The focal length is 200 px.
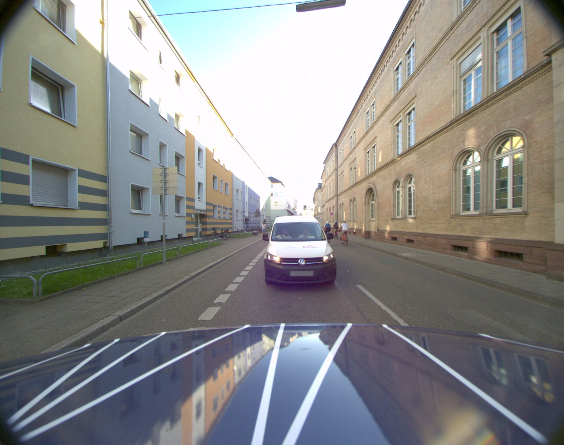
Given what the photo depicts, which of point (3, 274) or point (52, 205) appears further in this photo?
point (52, 205)

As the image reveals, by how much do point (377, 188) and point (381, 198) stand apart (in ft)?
4.06

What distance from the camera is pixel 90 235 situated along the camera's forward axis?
7147mm

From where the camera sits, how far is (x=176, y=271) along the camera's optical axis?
6656mm

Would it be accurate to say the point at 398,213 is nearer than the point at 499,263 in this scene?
No

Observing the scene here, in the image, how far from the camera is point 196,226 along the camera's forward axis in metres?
16.2

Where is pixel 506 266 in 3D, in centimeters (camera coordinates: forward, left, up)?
(640, -724, -136)

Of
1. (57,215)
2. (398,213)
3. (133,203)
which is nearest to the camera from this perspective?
(57,215)

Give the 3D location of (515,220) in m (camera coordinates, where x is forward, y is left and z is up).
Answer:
(6.26, -7.34, 0.13)

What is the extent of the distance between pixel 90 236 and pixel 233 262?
5.17m

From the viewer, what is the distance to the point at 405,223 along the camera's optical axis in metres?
12.4

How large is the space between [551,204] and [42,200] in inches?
573

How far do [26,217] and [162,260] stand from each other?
3480 mm

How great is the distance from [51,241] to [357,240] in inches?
728

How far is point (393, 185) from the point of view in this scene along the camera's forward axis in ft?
45.5

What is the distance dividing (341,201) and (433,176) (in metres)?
19.2

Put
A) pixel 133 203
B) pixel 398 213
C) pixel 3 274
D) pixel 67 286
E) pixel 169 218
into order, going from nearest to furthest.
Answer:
1. pixel 67 286
2. pixel 3 274
3. pixel 133 203
4. pixel 169 218
5. pixel 398 213

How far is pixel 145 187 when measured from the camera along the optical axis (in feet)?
32.3

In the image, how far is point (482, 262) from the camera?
721cm

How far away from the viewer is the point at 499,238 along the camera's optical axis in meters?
6.76

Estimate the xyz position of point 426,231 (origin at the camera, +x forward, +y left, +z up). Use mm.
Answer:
(10528, -7602, -389)

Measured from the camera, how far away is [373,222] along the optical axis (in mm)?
18553

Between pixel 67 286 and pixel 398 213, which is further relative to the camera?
pixel 398 213
